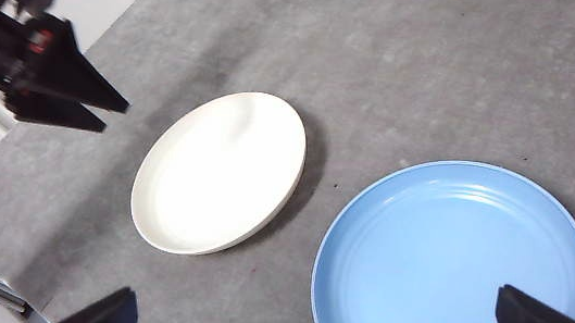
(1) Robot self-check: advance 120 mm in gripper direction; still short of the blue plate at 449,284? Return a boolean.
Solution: true
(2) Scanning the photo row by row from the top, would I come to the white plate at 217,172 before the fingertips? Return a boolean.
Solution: true
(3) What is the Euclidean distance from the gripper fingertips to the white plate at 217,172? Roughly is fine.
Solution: 419 mm
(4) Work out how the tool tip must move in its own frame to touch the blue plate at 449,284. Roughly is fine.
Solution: right 99 mm; down 132 mm; forward 212 mm
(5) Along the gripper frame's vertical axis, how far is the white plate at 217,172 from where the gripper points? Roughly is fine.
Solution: down 106 mm
